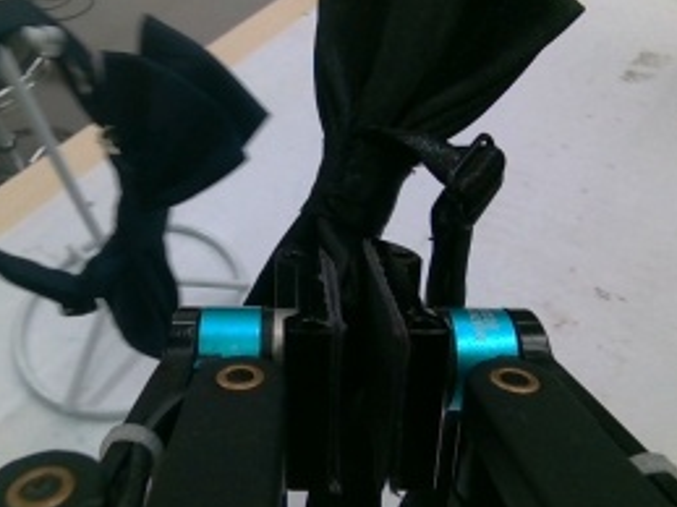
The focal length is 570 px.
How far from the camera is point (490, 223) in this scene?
1.183 ft

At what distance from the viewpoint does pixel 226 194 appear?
38.8cm

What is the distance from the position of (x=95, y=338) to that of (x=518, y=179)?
28.4 cm

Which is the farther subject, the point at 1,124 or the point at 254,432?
the point at 1,124

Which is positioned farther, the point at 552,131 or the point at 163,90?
the point at 552,131

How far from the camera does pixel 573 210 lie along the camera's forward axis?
366 mm

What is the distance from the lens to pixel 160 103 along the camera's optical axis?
0.511 ft

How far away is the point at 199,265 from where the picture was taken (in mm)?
346

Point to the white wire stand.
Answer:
[61, 168]

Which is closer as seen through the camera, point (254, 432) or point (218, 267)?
point (254, 432)

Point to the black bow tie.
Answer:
(388,116)

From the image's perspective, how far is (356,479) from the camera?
9.2 cm

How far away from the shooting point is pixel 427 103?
3.68 inches

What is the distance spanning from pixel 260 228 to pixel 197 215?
46 millimetres

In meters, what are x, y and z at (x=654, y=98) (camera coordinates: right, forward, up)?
(0.231, 0.439, 0.114)

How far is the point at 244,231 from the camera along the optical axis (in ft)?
1.193

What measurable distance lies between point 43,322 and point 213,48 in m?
0.345

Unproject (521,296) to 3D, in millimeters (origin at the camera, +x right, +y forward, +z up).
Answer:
(100, 323, -24)

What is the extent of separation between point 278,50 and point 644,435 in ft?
1.331
